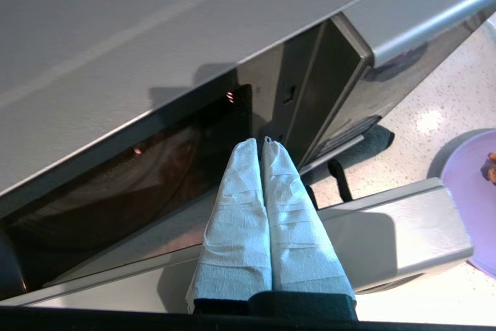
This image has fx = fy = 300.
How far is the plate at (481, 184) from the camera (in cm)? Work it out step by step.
Real size ≈ 17.1 cm
Endpoints: (481, 134), (481, 270)
Size in the image = 270 − 134 = 136 px
Distance from the camera = focal length × real size / size in the image = 300 × 17.1 / 136 = 37.7 cm
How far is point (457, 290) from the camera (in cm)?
36.2
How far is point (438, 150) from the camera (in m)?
0.402
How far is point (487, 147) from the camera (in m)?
0.390
